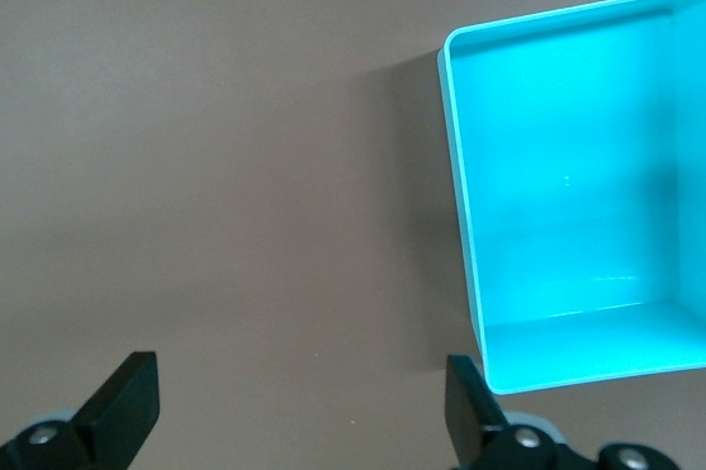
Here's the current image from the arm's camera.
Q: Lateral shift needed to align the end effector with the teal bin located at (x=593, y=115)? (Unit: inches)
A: Right by 10.4 in
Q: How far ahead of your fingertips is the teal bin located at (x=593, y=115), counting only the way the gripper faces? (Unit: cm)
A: 32.5 cm
